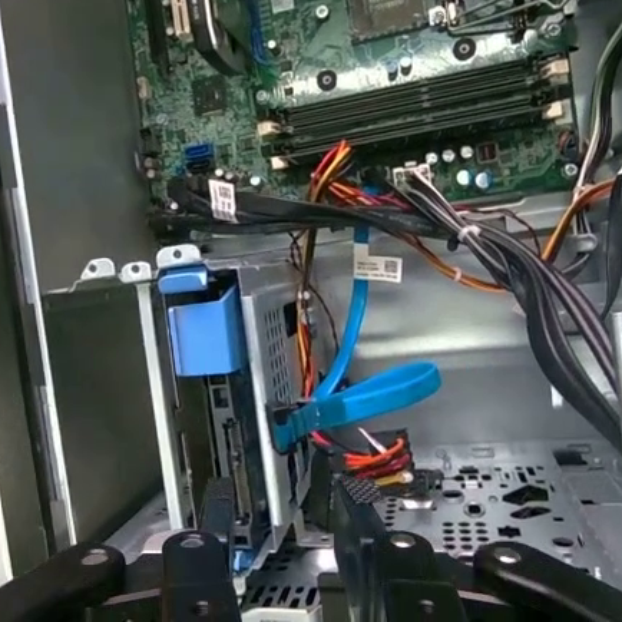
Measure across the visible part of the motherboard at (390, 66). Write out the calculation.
Real span: about 24.3 cm
Edges: (137, 71), (568, 63)
Apparent span = sqrt((568 - 137)^2 + (71 - 63)^2) = 431 px
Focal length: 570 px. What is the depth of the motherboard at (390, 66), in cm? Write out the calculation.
Depth = focal length * real span / apparent span = 570 * 24.3 / 431 = 32.1 cm
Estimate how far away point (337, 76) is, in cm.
32.4
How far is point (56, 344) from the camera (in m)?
0.23
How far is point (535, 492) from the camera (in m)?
0.28
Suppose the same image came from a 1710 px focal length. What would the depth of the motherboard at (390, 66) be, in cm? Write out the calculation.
Depth = focal length * real span / apparent span = 1710 * 24.3 / 431 = 96.4 cm
